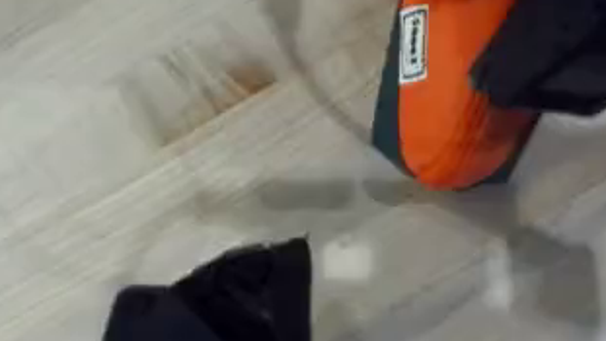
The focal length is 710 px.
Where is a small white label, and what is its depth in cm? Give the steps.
Position in the image: (412, 65)
Edge pixels: (414, 6), (414, 80)
Apparent size = 80 - 6 = 74 px
Real size ≈ 3.6 cm
Depth = focal length · real size / apparent size = 710 · 3.6 / 74 = 34.5 cm
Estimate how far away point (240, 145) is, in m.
0.388
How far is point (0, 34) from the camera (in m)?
0.392
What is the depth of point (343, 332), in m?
0.381
